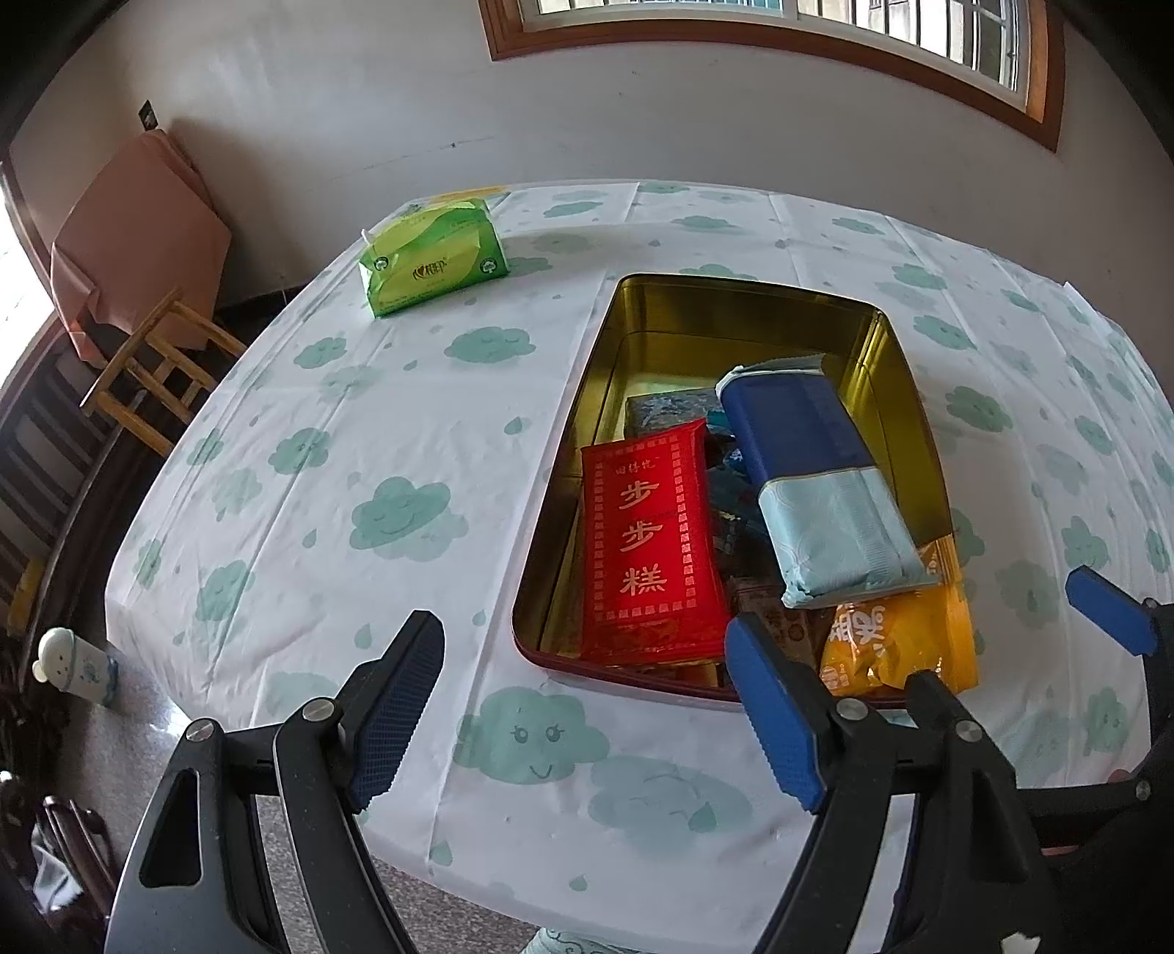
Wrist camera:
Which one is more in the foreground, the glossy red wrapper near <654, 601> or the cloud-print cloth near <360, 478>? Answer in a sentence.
Looking at the glossy red wrapper near <654, 601> and the cloud-print cloth near <360, 478>, the camera sits closer to the glossy red wrapper.
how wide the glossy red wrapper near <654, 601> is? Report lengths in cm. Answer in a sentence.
The glossy red wrapper near <654, 601> is approximately 5.1 cm in width.
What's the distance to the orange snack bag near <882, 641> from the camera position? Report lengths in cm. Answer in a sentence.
The distance from the camera to the orange snack bag near <882, 641> is 13.6 cm.
